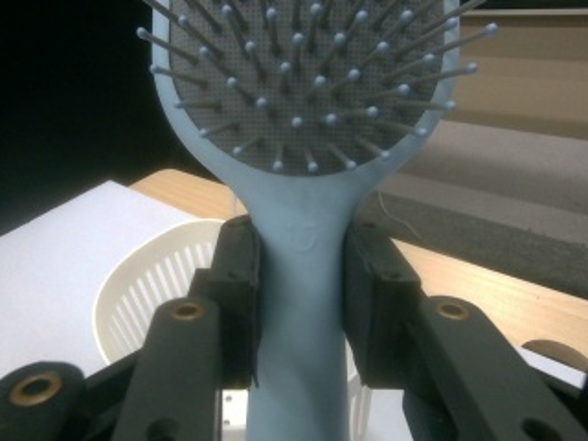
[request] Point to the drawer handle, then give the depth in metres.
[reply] I can't tell, because I don't see any drawer handle.
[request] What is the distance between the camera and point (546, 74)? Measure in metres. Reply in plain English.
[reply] I'd say 1.276 meters.
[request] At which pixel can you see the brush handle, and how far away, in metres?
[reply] (305, 228), 0.090 meters
